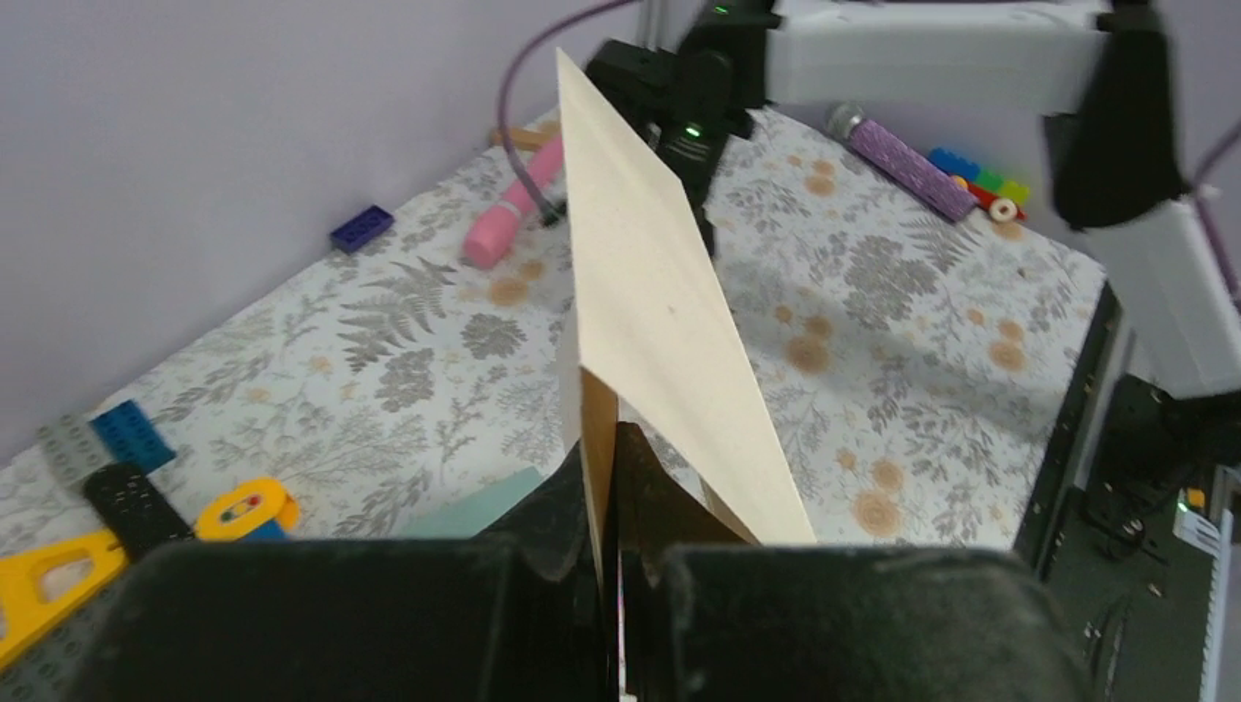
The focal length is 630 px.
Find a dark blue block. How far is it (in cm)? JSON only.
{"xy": [368, 225], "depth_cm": 67.5}
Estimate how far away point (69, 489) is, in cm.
49.6
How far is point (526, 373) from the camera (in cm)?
59.8
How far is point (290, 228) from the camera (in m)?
0.619
